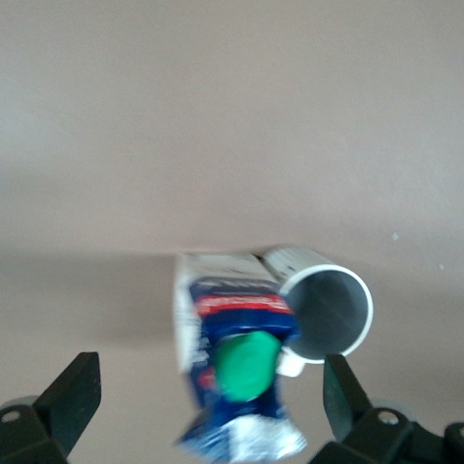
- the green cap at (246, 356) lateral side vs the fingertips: right
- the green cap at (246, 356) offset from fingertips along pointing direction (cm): 5.5
